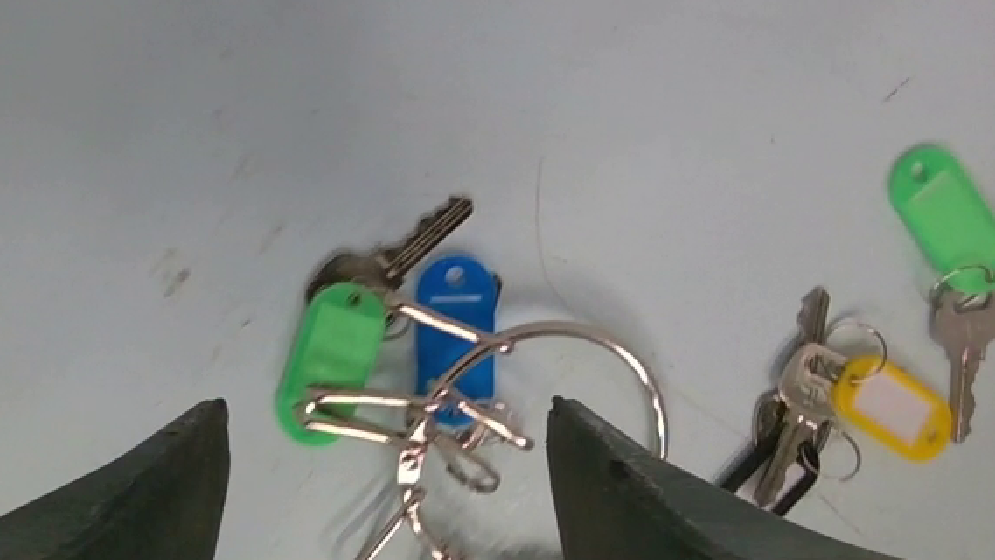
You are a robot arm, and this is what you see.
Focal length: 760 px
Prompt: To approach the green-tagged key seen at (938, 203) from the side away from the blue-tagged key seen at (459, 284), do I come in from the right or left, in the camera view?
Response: right

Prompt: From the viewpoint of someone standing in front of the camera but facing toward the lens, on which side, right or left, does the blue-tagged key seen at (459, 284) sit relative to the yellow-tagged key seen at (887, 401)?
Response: right

